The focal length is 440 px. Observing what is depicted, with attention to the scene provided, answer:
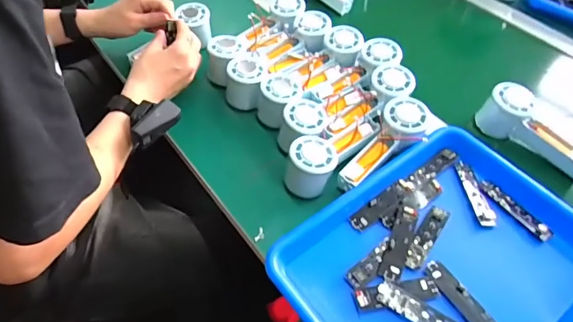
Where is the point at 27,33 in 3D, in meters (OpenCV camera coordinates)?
(-0.181, -0.089, 0.283)

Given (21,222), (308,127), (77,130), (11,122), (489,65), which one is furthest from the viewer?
(489,65)

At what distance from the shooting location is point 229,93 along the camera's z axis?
0.64 m

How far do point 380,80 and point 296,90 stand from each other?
122 mm

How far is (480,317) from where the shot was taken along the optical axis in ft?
1.63

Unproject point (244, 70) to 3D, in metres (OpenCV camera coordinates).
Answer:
(-0.063, -0.132, 0.628)

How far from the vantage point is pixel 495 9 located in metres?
0.91

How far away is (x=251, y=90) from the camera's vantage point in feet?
2.03

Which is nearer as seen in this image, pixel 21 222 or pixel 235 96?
pixel 21 222

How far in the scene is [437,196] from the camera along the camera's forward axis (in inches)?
22.80

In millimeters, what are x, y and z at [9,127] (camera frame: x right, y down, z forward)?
(-194, -23, 288)

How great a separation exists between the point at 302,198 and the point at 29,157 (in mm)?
342

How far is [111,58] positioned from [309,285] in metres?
0.51

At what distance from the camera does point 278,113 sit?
597 millimetres

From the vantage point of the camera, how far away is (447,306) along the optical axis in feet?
1.64

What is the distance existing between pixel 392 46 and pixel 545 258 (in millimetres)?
340

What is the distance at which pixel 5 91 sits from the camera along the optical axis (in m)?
0.28

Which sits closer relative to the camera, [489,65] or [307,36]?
[307,36]

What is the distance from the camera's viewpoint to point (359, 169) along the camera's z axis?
1.870 ft

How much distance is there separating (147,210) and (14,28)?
40.8 centimetres

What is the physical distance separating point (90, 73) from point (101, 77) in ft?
0.07

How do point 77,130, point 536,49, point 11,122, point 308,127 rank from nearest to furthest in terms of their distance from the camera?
point 11,122 < point 77,130 < point 308,127 < point 536,49

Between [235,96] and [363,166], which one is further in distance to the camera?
[235,96]
